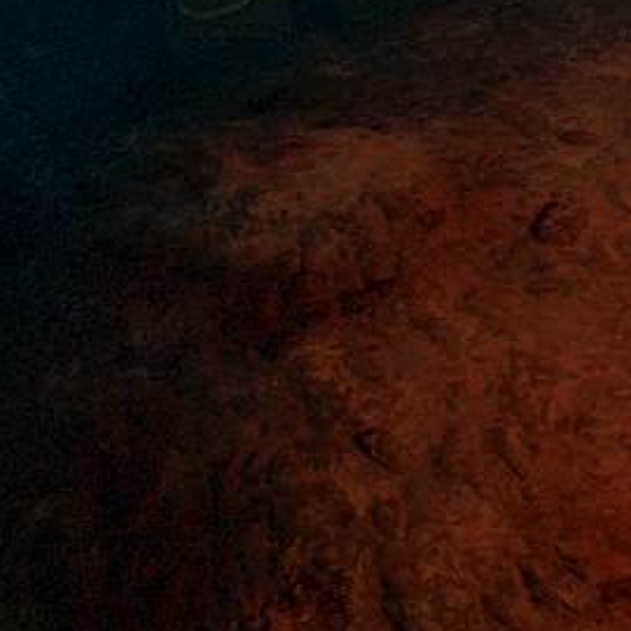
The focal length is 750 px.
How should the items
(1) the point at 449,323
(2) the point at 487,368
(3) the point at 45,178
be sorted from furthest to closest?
(3) the point at 45,178, (1) the point at 449,323, (2) the point at 487,368

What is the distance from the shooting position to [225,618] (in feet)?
8.20

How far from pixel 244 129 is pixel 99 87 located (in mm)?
2078

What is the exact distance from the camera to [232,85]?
535 cm

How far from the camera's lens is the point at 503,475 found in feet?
9.04

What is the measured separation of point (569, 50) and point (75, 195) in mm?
3161

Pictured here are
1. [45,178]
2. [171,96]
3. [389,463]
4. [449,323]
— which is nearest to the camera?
[389,463]

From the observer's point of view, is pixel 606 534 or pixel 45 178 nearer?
pixel 606 534

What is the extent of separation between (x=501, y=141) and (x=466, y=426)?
1.92 m

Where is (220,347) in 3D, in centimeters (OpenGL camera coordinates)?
(-44, -13, -348)

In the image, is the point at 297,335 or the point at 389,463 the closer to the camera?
the point at 389,463

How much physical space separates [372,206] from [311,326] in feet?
2.76

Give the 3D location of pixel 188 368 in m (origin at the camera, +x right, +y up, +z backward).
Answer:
(-0.58, -0.23, -3.42)

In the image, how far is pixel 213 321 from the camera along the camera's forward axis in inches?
144

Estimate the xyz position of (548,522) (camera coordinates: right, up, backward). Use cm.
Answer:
(67, -60, -263)

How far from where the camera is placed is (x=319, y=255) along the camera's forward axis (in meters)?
3.78

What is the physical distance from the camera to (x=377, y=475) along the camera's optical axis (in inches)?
108

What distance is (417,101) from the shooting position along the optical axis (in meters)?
4.67

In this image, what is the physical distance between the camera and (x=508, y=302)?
133 inches

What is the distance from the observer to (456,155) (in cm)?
420

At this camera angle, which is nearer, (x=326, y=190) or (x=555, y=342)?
(x=555, y=342)

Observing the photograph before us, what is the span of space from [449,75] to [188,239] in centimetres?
204

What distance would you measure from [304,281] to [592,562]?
66.6 inches
